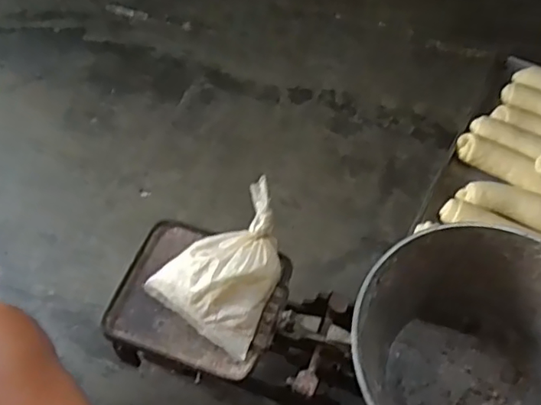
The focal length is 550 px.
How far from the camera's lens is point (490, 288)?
22.11 inches

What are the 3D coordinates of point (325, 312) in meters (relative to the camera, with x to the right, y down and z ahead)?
(0.064, 0.129, 0.641)

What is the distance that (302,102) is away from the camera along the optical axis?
1.01m

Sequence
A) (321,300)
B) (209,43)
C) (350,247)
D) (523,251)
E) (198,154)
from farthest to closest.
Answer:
1. (209,43)
2. (198,154)
3. (350,247)
4. (321,300)
5. (523,251)

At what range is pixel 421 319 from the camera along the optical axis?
583 mm

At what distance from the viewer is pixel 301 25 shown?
1143 mm

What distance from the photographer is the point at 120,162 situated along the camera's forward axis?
933 mm

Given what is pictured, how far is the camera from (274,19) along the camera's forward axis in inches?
45.35

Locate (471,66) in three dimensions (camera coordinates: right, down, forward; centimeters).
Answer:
(38.8, -26.2, 104.9)

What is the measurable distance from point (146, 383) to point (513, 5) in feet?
3.29

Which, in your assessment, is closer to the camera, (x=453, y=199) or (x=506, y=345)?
(x=506, y=345)

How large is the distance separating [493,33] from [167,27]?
65.9 cm

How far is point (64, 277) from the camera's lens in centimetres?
84.0

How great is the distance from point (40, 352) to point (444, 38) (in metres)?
0.97

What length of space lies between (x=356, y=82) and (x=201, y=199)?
38.3cm

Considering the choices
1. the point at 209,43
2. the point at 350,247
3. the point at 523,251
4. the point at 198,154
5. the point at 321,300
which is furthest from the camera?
the point at 209,43

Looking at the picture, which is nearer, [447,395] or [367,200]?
[447,395]

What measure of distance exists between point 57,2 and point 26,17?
0.07 meters

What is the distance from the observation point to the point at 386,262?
1.699 ft

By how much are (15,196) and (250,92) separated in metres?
0.43

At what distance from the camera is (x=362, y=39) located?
3.659 feet

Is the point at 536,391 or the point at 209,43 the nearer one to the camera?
the point at 536,391

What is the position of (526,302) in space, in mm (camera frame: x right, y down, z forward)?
(263, 103, 556)
